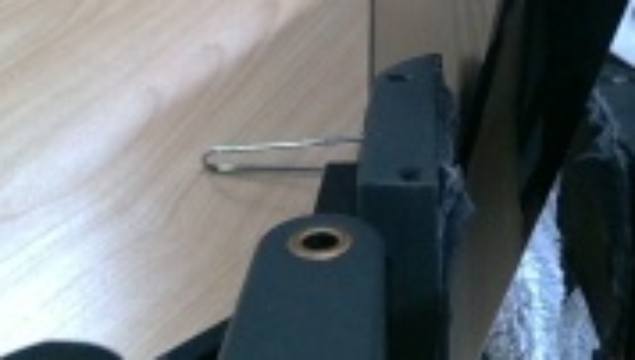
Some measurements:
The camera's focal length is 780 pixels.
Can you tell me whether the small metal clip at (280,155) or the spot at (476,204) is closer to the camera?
The spot at (476,204).
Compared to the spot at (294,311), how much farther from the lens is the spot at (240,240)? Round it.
Around 26 centimeters.
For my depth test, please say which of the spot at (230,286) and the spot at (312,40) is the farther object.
The spot at (312,40).
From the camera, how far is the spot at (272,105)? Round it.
Around 37 centimeters.
